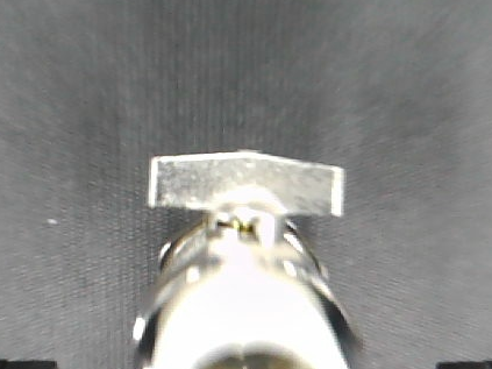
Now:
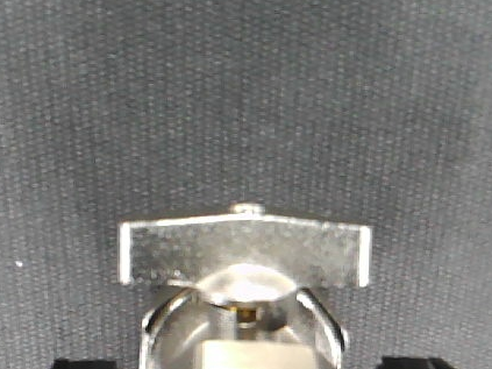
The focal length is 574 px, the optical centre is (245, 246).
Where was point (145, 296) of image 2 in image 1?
[156, 248]
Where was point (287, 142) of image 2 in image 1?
[274, 120]
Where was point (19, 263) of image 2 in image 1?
[51, 221]
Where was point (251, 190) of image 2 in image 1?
hidden
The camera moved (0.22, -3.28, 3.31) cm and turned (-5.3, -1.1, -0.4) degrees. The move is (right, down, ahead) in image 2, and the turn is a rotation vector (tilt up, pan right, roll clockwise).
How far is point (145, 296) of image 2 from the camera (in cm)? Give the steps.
In image 1: (156, 248)
Lens distortion: small
Without the rotation = (156, 248) rotated by (5.3, 1.1, 0.4) degrees = (167, 194)
Parallax in y = 194 - 296 = -102 px
Pixels from centre = 194 - 246 = -52 px
Depth = (focal length × move down - pixels from centre × move ahead) / parallax = (574 × (-3.28) - (-52) × 3.31) / (-102) = (-1882.72 - (-172.12)) / (-102) = -1710.6 / (-102) = 16.8 cm
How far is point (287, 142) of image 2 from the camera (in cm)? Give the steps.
In image 1: (274, 120)
Lens distortion: small
Without the rotation = (274, 120) rotated by (5.3, 1.1, 0.4) degrees = (287, 63)
Parallax in y = 63 - 142 = -79 px
Pixels from centre = 63 - 246 = -183 px
Depth = (focal length × move down - pixels from centre × move ahead) / parallax = (574 × (-3.28) - (-183) × 3.31) / (-79) = (-1882.72 - (-605.73)) / (-79) = -1276.99 / (-79) = 16.2 cm
